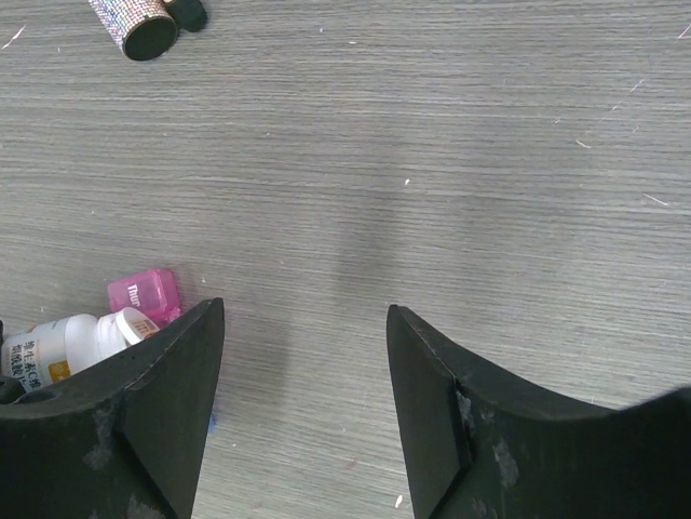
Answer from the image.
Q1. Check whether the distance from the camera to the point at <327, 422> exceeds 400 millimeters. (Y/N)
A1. N

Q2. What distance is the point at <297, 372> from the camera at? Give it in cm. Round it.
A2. Estimated at 30 centimeters.

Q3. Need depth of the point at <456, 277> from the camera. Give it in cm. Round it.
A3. It's roughly 28 centimeters from the lens.

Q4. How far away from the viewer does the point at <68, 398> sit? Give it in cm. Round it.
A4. The camera is 7 centimeters from the point at <68, 398>.

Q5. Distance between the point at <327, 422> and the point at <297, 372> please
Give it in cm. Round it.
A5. They're about 4 centimeters apart.

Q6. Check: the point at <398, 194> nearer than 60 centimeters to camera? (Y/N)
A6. Y

